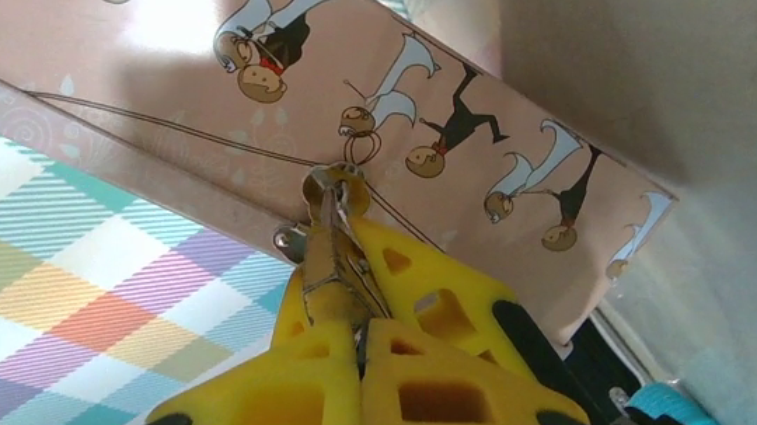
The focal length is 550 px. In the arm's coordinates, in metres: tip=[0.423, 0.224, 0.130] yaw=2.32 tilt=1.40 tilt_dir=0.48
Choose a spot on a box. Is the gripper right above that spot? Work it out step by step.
Box: pixel (330, 73)
Going straight down, the gripper lands: right of the image
Error right in the image ≈ -0.043 m
Error up in the image ≈ -0.071 m
Image right, in the arm's axes = (cos(yaw), sin(yaw)) = (cos(2.32), sin(2.32)) = (-0.681, 0.732)
Image up, in the arm's axes = (-sin(yaw), cos(yaw)) = (-0.732, -0.681)
Move = error right × image right + error up × image up = -0.043 × (-0.681, 0.732) + (-0.071) × (-0.732, -0.681) = (0.081, 0.017) m
Target = tip + move = (0.423, 0.224) + (0.081, 0.017) = (0.504, 0.241) m
Distance to move = √(0.081² + 0.017²) = 0.083 m
Lined up (within 0.02 m)? 0.083 ≥ 0.02, so no
